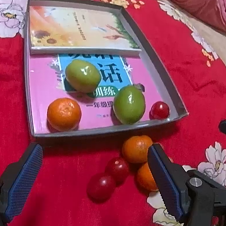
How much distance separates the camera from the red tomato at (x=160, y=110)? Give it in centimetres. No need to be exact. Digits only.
26
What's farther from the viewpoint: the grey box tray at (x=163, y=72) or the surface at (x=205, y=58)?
surface at (x=205, y=58)
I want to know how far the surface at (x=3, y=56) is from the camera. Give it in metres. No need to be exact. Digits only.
0.22
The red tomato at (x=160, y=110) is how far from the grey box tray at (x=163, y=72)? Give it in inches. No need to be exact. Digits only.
3
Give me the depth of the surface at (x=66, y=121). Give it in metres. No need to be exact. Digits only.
0.19
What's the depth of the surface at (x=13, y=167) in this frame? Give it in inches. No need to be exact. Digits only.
3
